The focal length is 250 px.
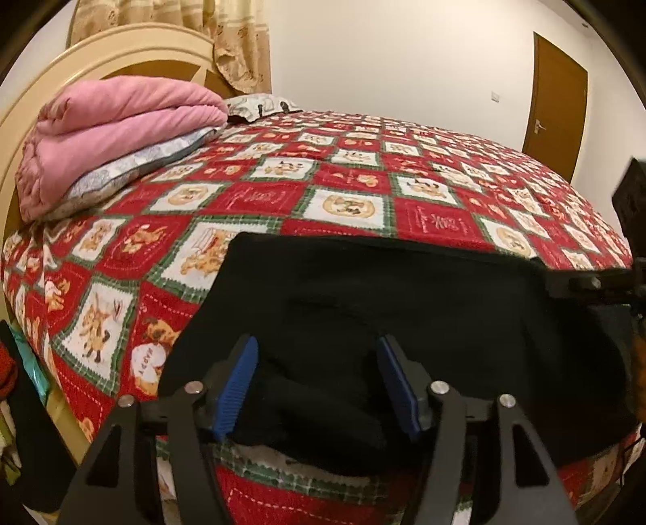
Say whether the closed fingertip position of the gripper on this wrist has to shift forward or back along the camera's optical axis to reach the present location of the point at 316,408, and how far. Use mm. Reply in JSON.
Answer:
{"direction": "back", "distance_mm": 40}

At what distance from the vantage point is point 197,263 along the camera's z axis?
0.587 ft

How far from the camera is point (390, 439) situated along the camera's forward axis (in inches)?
3.16

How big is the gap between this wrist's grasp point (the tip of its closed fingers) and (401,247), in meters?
0.084

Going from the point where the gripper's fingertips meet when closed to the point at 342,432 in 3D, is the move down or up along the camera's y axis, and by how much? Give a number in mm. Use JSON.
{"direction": "down", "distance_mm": 27}

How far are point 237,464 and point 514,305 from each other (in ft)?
0.634

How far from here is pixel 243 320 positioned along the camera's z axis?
12.6 cm

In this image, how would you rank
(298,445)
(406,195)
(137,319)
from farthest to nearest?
(406,195), (137,319), (298,445)

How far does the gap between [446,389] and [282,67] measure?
2384 millimetres

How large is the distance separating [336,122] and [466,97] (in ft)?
6.066

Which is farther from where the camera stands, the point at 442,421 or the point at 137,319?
the point at 137,319

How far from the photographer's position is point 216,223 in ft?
0.710

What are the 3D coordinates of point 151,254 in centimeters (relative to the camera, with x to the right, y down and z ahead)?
(-14.8, -1.9, 18.7)

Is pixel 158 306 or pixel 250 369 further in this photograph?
pixel 158 306

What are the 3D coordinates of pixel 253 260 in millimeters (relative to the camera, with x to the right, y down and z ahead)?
(-40, -10, 156)

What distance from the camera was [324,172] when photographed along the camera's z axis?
313 millimetres

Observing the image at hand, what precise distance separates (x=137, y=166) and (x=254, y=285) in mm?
391

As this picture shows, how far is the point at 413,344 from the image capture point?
117 millimetres

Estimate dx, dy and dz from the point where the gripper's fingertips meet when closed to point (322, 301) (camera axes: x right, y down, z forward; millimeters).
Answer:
(4, -21, 4)

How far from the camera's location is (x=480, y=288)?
5.58 inches

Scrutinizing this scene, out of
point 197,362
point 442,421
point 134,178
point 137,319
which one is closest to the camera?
point 442,421

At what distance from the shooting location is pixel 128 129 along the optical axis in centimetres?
29.0

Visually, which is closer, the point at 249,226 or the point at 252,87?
the point at 249,226

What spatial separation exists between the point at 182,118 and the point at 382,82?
1.945 m

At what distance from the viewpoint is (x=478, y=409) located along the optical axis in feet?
0.196

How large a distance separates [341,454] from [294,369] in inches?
1.74

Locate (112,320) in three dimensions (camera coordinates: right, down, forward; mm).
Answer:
(-160, 35, 143)
